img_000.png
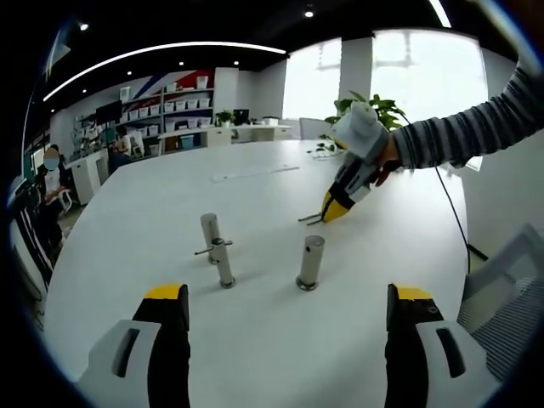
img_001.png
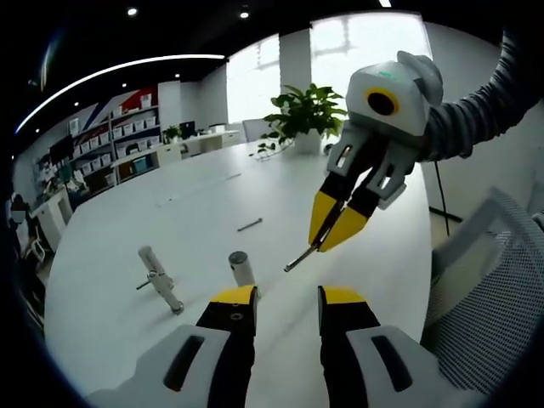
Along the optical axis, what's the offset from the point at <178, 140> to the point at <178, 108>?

The distance from the camera to the point at <178, 108> exceeds that to the point at <178, 140> by 1.33 m.

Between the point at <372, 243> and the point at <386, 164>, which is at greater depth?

Between the point at <372, 243> and the point at <386, 164>, the more distant from the lens is the point at <372, 243>.

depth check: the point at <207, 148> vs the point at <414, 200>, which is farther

Of the point at <207, 148> and the point at <414, 200>, the one with the larger depth is the point at <207, 148>.

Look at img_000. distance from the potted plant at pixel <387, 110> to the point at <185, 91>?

The actual distance between the potted plant at pixel <387, 110> and the point at <185, 91> is close to 5.12 m.

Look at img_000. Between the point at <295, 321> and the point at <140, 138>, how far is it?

The point at <140, 138> and the point at <295, 321> are 4.60 m apart.

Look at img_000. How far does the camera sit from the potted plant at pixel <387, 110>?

The potted plant at pixel <387, 110> appears at a camera distance of 0.66 m.

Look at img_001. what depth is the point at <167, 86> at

Measured from the camera, the point at <167, 86> is 3.58 m away.

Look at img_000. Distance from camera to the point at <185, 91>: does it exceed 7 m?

no

